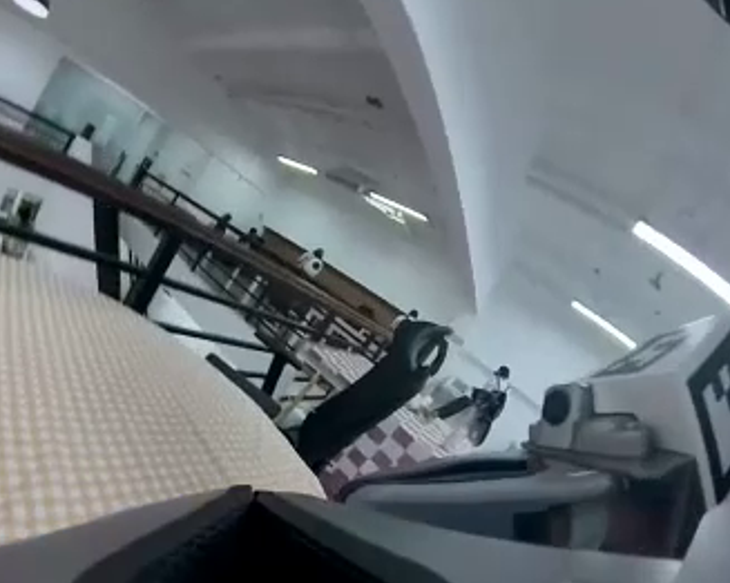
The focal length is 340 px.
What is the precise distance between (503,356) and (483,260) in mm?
2398

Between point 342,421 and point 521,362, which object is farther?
point 521,362

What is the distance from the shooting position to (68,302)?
1.636 feet

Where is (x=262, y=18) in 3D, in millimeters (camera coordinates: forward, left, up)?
(4125, 1185, 4038)

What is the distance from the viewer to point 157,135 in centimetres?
632.5

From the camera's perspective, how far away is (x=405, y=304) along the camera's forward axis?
6801mm

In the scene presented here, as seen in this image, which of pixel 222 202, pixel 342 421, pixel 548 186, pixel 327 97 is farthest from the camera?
pixel 222 202

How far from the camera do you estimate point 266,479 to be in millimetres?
485

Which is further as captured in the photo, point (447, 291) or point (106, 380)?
point (447, 291)

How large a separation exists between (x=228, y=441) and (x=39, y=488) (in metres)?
0.324

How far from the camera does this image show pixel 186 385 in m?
0.557

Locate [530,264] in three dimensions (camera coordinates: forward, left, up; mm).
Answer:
(6616, -3169, 533)

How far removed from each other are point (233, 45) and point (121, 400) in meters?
6.677

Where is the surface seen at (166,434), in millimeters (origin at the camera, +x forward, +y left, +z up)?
(408, 284, -214)

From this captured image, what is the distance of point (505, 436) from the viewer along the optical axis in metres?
5.569

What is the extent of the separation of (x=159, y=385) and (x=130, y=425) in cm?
13.6

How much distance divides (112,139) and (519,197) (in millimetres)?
7629

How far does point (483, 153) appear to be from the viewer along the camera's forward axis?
287.5cm

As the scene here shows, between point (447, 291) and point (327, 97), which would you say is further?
point (447, 291)

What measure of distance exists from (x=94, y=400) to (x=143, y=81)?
773.8 cm

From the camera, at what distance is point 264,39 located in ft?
14.859

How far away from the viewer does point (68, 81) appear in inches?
168.82

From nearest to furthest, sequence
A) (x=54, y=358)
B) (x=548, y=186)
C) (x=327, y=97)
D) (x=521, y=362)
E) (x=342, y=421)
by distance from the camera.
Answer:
(x=54, y=358), (x=342, y=421), (x=548, y=186), (x=327, y=97), (x=521, y=362)
